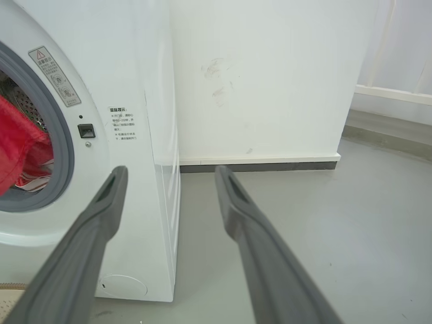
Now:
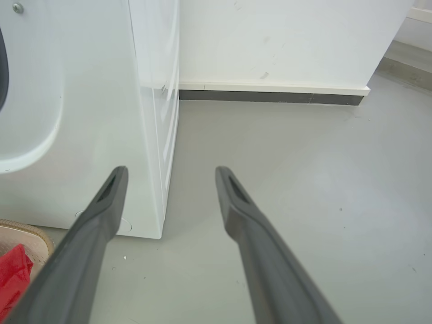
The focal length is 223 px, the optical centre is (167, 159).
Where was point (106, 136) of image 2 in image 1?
[134, 212]
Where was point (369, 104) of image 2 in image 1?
[343, 168]
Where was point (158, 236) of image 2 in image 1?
[170, 299]
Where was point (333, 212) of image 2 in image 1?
[326, 267]
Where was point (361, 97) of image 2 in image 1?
[335, 162]
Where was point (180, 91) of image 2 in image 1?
[180, 166]
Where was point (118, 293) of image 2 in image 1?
out of view
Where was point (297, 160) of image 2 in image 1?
[288, 221]
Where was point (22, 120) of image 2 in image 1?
[74, 203]
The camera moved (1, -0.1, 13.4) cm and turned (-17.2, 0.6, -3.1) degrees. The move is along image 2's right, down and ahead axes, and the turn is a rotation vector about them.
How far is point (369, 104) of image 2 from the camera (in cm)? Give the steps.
Same point in image 1: (343, 168)
Lens distortion: too large to triangulate
Depth by eye: about 84.2 cm
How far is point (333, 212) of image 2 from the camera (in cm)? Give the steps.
Same point in image 1: (326, 267)
Lens distortion: too large to triangulate
Depth by eye: about 55.8 cm
